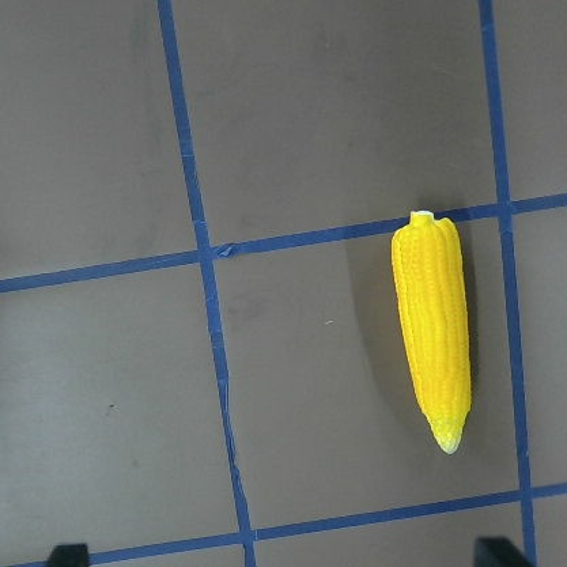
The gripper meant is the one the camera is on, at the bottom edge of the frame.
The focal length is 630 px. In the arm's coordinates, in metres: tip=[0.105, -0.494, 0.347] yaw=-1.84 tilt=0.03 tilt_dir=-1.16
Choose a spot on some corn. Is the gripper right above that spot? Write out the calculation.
Corn: pixel (426, 245)
Where the gripper would land: (241, 362)
Error right in the image ≈ 0.132 m
Error up in the image ≈ 0.088 m
Image right, in the arm's axes = (cos(yaw), sin(yaw)) = (cos(-1.84), sin(-1.84)) = (-0.266, -0.964)
Image up, in the arm's axes = (-sin(yaw), cos(yaw)) = (0.964, -0.266)
Move = error right × image right + error up × image up = 0.132 × (-0.266, -0.964) + 0.088 × (0.964, -0.266) = (0.050, -0.151) m
New position = tip + move = (0.105, -0.494) + (0.050, -0.151) = (0.155, -0.645) m
Distance to move = √(0.050² + (-0.151)²) = 0.159 m
Lined up (within 0.02 m)? 0.159 ≥ 0.02, so no
